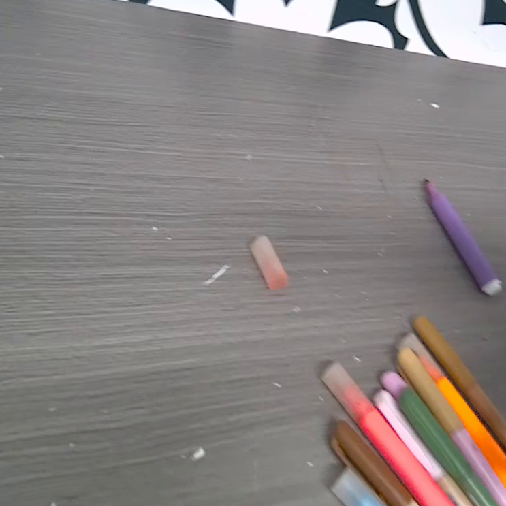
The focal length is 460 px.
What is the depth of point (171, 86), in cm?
43.3
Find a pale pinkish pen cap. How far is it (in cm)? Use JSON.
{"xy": [261, 248], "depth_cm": 33.7}
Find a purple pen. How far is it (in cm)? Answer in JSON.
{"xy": [443, 208], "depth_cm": 42.1}
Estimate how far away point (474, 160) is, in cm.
50.3
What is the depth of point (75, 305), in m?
0.29
